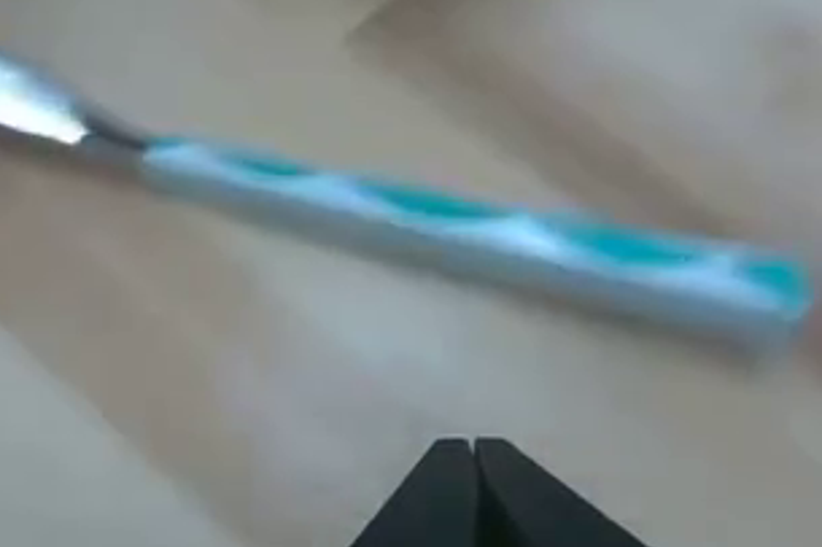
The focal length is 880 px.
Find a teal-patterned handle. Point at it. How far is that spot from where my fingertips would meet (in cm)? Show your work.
Where the fingertips would meet: pixel (470, 468), depth ≈ 10.9 cm
Teal-patterned handle: pixel (696, 284), depth ≈ 15.7 cm
Ahead = object depth - fingertip depth = 15.7 - 10.9 = 4.8 cm
Right of the fingertips ≈ 4.5 cm
Down from the fingertips ≈ -2.5 cm
Distance = √(ahead² + right² + down²) = √(4.8² + 4.5² + (-2.5)²) = 7.0 cm
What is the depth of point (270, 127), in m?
0.170
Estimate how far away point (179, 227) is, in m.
0.158
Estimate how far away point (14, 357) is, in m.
0.144
